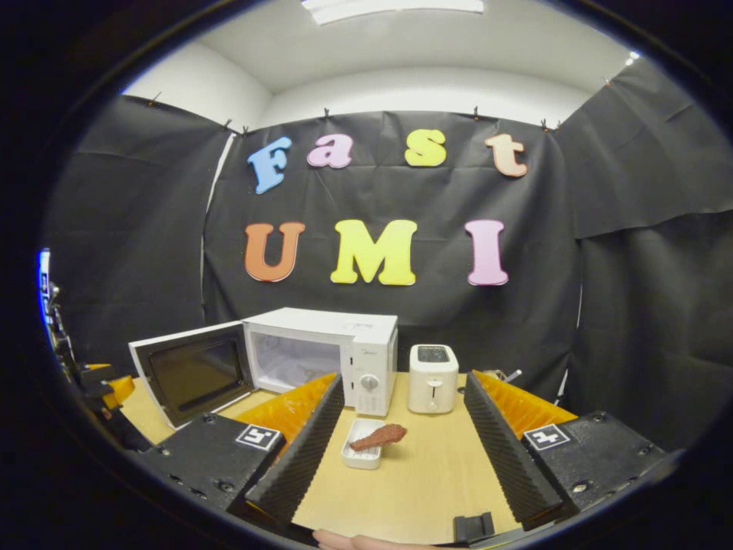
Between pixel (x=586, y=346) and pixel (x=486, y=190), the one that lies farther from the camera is pixel (x=486, y=190).
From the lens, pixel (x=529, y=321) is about 82.4 centimeters away.
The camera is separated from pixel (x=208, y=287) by 101.4 centimeters.
